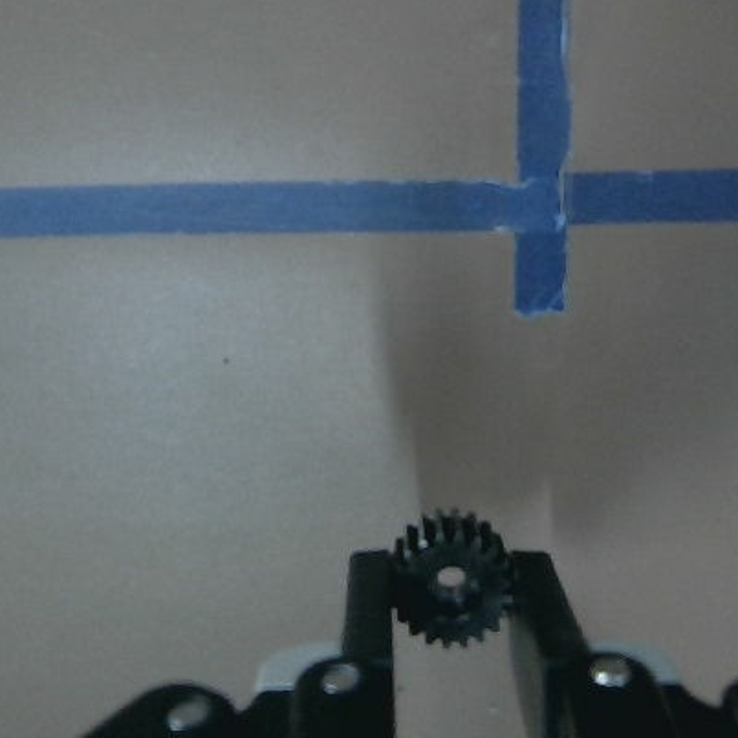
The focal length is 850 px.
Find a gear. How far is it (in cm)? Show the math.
Position in the image: (453, 568)
Endpoints: (452, 511), (452, 641)
Size in pixels = 641 - 511 = 130 px
Physical size ≈ 2.2 cm
Distance = focal length · physical size / size in pixels = 850 · 2.2 / 130 = 14.4 cm
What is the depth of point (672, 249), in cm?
16.3
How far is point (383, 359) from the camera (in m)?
0.172
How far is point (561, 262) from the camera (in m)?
0.165
